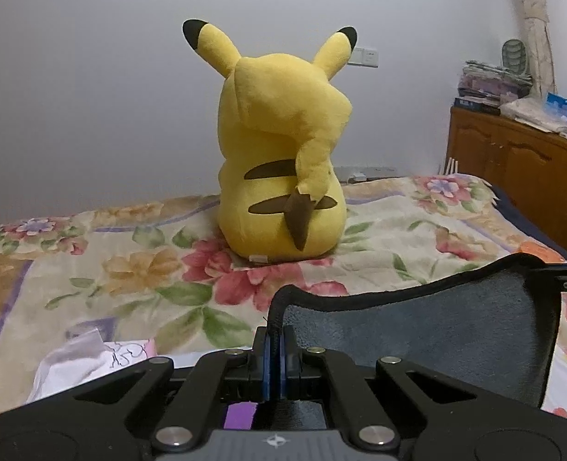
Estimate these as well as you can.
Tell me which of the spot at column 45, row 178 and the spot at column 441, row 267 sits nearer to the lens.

spot at column 441, row 267

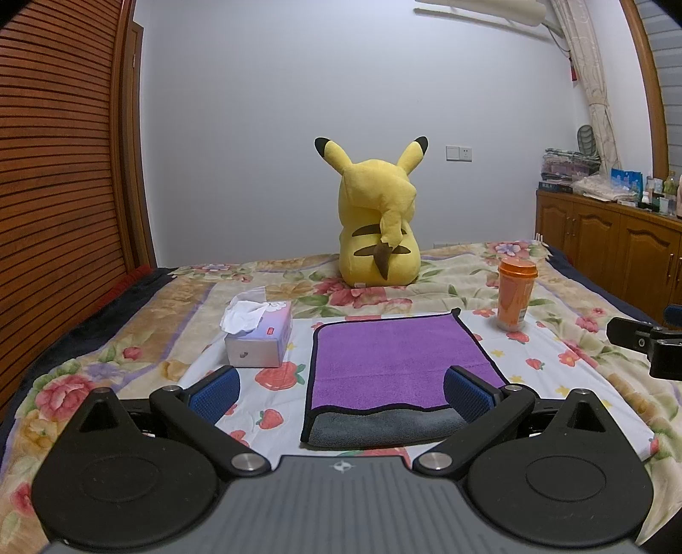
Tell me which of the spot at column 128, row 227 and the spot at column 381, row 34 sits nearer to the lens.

spot at column 128, row 227

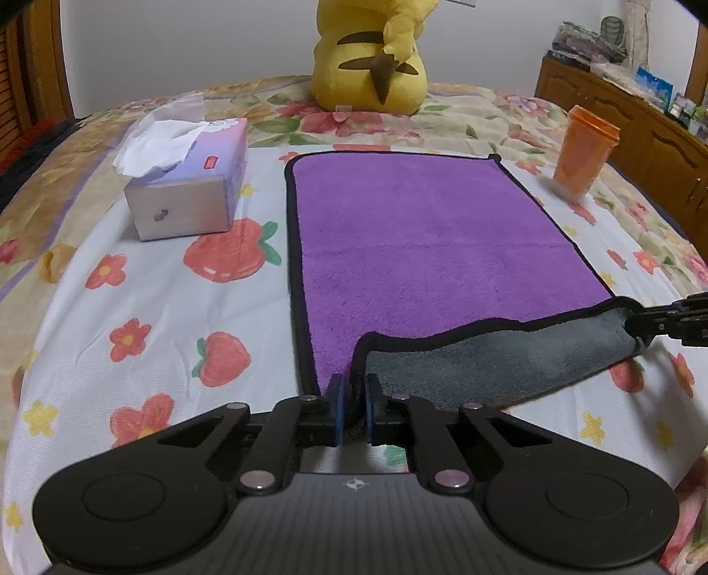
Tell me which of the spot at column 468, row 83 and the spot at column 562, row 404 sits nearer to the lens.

spot at column 562, row 404

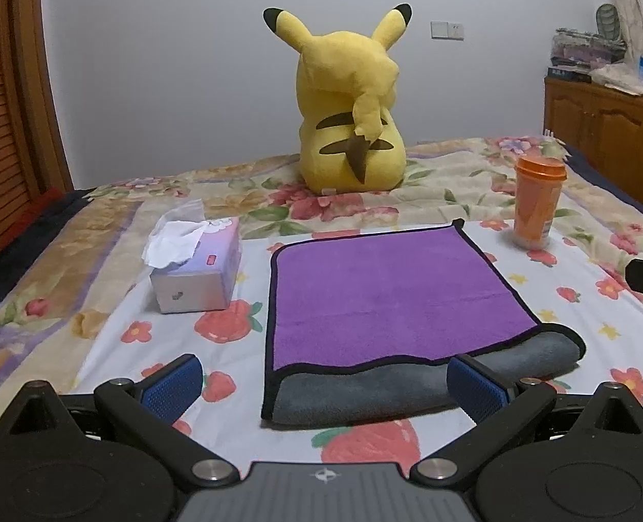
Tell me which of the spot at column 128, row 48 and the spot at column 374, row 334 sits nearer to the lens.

spot at column 374, row 334

